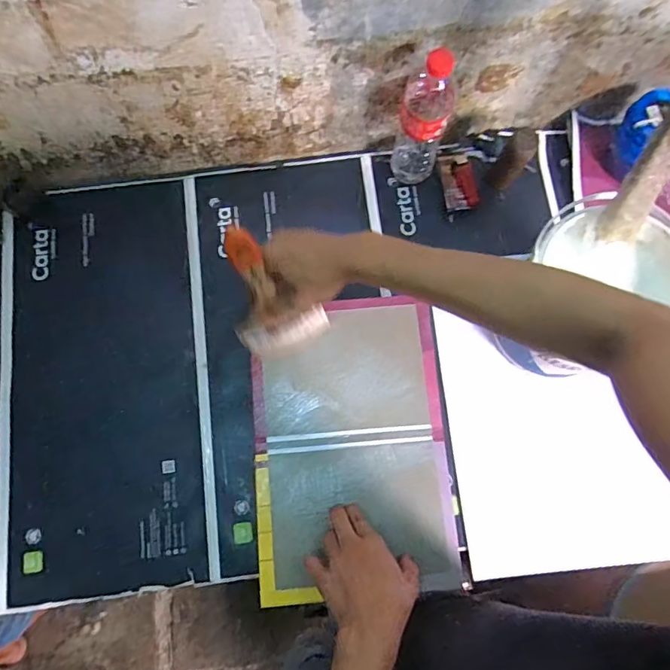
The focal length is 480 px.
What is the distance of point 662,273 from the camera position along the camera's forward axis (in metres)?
0.550

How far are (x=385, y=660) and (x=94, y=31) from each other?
698mm

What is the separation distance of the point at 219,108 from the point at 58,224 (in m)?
0.325

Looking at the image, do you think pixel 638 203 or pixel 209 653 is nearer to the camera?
pixel 638 203

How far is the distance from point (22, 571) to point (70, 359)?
0.292 metres

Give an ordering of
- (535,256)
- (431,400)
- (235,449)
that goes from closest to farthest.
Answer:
(535,256) < (431,400) < (235,449)

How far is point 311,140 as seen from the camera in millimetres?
751

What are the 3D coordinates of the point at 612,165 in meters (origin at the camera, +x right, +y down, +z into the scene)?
(0.423, -0.259, 0.732)

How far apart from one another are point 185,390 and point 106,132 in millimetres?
386

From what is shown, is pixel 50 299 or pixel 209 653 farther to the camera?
pixel 209 653

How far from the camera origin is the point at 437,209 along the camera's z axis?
74.7cm

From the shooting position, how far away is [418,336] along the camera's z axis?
619 millimetres

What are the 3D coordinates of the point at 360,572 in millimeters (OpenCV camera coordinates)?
(26, 235, 474)

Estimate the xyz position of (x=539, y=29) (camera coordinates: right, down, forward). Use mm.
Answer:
(250, -374, 588)

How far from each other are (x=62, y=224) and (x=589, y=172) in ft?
2.710

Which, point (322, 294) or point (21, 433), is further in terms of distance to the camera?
point (21, 433)

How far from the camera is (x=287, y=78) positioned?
2.048 feet

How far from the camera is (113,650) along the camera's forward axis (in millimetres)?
1341

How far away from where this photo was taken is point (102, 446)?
68.9 centimetres

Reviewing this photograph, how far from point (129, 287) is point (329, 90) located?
415 millimetres

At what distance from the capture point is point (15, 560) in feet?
2.136

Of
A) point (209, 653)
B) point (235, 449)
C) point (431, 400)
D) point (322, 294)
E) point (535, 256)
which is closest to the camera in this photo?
point (322, 294)

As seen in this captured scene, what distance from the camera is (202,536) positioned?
65.0 cm
